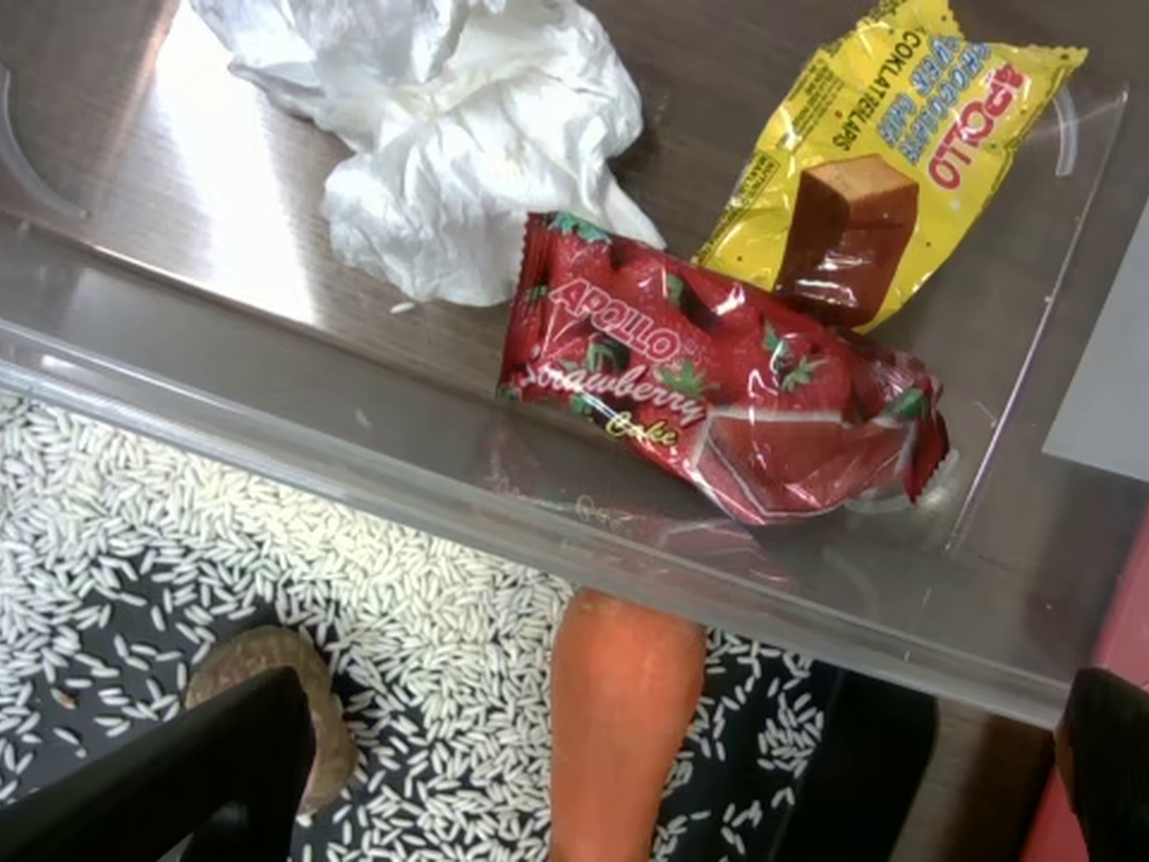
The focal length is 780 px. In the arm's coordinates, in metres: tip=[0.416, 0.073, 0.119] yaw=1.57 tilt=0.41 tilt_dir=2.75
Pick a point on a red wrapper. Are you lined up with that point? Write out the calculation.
Red wrapper: at (774, 408)
Spot straight below the gripper: (649, 611)
Gap right in the image: about 0.035 m
Gap up in the image: about 0.032 m
Image right, in the arm's axes = (cos(yaw), sin(yaw)) = (cos(1.57), sin(1.57)) = (0.001, 1.000)
Image up, in the arm's axes = (-sin(yaw), cos(yaw)) = (-1.000, 0.001)
Move = gap right * image right + gap up * image up = 0.035 * (0.001, 1.000) + 0.032 * (-1.000, 0.001) = (-0.032, 0.035) m
New position = tip + move = (0.416, 0.073) + (-0.032, 0.035) = (0.384, 0.108) m
Distance to move = sqrt((-0.032)^2 + 0.035^2) = 0.047 m
Lined up (within 0.02 m)? 0.047 >= 0.02, so no
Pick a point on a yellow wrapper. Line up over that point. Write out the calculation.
Yellow wrapper: at (913, 106)
Spot straight below the gripper: (649, 611)
Gap right in the image: about 0.068 m
Gap up in the image: about 0.105 m
Image right, in the arm's axes = (cos(yaw), sin(yaw)) = (cos(1.57), sin(1.57)) = (0.001, 1.000)
Image up, in the arm's axes = (-sin(yaw), cos(yaw)) = (-1.000, 0.001)
Move = gap right * image right + gap up * image up = 0.068 * (0.001, 1.000) + 0.105 * (-1.000, 0.001) = (-0.105, 0.068) m
New position = tip + move = (0.416, 0.073) + (-0.105, 0.068) = (0.311, 0.141) m
Distance to move = sqrt((-0.105)^2 + 0.068^2) = 0.125 m
Lined up before the move (within 0.02 m)? 0.125 >= 0.02, so no
